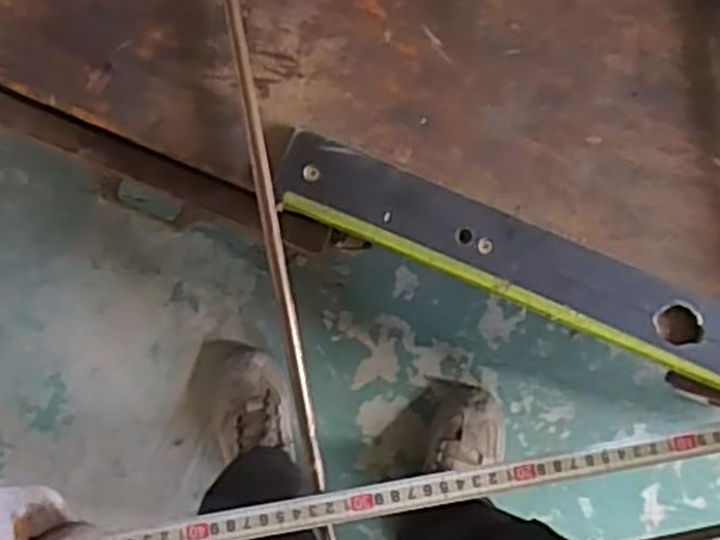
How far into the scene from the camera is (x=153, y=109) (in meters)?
0.54

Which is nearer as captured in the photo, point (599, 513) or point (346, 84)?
point (346, 84)

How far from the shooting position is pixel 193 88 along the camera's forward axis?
0.54 meters

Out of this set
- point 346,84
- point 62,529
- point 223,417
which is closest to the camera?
point 62,529

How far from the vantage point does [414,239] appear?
53.5 centimetres

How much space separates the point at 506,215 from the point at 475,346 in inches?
31.87

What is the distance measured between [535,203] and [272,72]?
19.5 cm

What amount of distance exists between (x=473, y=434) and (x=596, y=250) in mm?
784

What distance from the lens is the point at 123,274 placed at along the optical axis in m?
1.29

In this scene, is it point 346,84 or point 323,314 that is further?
point 323,314

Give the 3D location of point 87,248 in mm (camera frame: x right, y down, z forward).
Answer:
(-422, -34, 1281)

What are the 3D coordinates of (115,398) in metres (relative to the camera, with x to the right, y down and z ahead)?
(-0.375, 0.196, 1.286)

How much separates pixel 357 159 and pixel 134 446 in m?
0.89

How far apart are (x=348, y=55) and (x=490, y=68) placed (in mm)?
95

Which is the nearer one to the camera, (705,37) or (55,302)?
(705,37)

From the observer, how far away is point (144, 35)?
53.6 cm

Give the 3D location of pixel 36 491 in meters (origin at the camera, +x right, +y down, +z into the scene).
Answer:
(-0.185, 0.126, 0.483)

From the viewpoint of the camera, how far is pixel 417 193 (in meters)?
0.54

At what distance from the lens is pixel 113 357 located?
1288mm

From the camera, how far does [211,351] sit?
4.250 feet

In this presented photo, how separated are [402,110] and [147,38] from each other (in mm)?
175

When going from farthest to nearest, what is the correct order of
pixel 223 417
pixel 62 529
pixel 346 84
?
pixel 223 417, pixel 346 84, pixel 62 529

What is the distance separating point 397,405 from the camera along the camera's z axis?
1323mm
